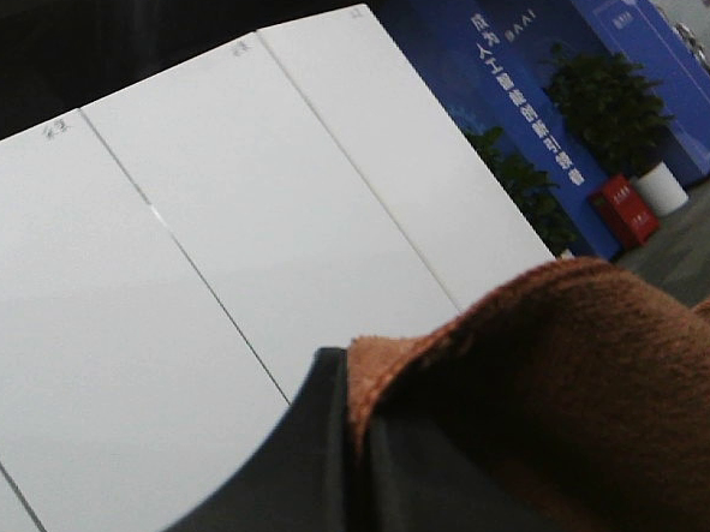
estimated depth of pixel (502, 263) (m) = 1.39
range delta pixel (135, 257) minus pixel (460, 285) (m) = -0.26
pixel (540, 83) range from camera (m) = 5.43
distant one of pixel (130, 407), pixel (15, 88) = pixel (15, 88)
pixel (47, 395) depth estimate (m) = 0.96
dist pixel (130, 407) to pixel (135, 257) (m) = 0.26
